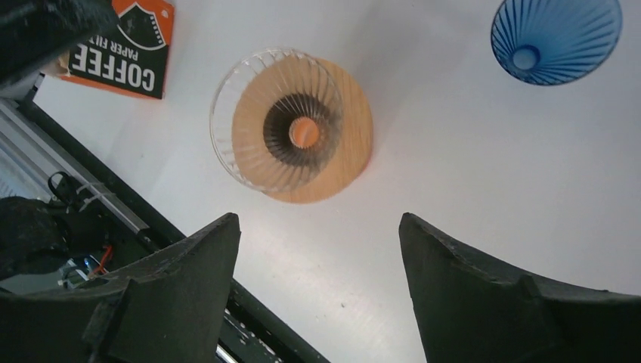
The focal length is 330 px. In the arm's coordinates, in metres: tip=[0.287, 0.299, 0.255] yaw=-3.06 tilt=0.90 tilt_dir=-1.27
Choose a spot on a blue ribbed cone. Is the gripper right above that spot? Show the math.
Blue ribbed cone: pixel (555, 35)
Where the gripper would land: (375, 192)
Offset right in the image ≈ 0.168 m
Offset up in the image ≈ 0.147 m
Image right, in the arm's axes = (cos(yaw), sin(yaw)) = (cos(-3.06), sin(-3.06)) = (-0.997, -0.082)
Image up, in the arm's axes = (-sin(yaw), cos(yaw)) = (0.082, -0.997)
Move = offset right × image right + offset up × image up = 0.168 × (-0.997, -0.082) + 0.147 × (0.082, -0.997) = (-0.155, -0.160) m
New position = tip + move = (0.287, 0.299) + (-0.155, -0.160) = (0.132, 0.139) m
Length of the move = √((-0.155)² + (-0.160)²) = 0.223 m
Lined up (within 0.02 m)? 0.223 ≥ 0.02, so no
